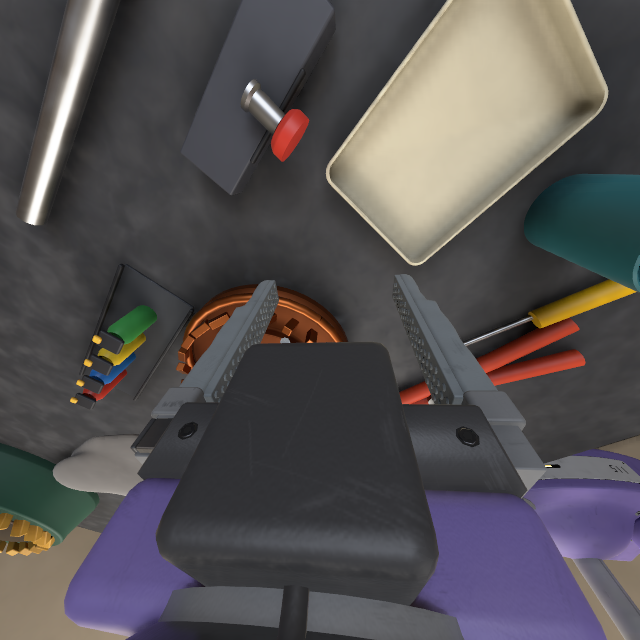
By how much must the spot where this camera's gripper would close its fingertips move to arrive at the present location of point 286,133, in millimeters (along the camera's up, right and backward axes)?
(107, -33, 2)

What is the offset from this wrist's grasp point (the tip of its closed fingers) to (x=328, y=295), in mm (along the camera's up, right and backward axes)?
(8, 1, -126)

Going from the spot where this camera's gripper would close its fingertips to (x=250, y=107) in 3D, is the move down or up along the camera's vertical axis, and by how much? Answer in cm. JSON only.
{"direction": "up", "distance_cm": 12.7}

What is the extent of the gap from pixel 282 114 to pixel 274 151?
23mm

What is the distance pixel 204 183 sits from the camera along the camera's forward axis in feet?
0.77

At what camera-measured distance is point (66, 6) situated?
0.538 feet

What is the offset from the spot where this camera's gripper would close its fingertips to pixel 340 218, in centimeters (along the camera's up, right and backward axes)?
(8.2, 1.1, -7.7)

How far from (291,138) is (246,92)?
40 millimetres

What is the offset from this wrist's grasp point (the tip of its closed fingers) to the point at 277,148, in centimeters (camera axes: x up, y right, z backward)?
(10.3, -4.1, -0.6)

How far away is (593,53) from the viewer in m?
0.17

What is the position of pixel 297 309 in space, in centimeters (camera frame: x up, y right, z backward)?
(1.2, -2.6, -27.1)

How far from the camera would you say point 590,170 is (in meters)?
0.21

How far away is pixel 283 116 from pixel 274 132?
12 mm

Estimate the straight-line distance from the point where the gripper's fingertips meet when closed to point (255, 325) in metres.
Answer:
0.07

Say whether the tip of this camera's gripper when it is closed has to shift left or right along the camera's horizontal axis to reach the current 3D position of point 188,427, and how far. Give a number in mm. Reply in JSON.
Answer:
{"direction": "left", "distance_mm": 43}

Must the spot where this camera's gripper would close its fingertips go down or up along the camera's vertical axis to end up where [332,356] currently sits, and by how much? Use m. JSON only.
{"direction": "down", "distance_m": 0.030}

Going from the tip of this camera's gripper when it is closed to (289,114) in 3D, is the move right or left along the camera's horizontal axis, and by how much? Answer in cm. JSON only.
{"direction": "left", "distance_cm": 3.1}

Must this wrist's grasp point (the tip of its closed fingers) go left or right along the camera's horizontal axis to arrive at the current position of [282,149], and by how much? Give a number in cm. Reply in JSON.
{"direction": "left", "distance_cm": 3.7}

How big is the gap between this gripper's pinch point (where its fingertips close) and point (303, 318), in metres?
0.13

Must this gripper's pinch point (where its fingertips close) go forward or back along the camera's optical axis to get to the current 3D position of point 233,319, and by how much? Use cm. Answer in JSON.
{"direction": "back", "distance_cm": 4.2}
